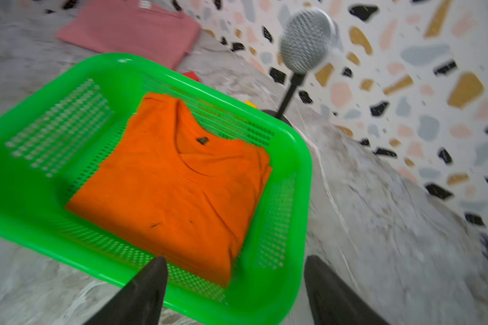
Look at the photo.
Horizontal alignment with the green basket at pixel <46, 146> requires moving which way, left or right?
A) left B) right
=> A
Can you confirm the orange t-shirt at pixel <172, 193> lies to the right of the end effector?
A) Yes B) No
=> B
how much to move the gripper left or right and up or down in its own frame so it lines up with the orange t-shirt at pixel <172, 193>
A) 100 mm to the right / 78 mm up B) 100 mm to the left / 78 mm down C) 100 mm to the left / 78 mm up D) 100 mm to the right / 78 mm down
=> B
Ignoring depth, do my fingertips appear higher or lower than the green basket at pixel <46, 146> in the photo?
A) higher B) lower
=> B
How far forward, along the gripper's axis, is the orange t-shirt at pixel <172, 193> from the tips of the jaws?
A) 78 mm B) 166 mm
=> B
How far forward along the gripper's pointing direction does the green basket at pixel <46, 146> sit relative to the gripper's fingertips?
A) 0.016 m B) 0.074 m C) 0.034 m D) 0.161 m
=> D
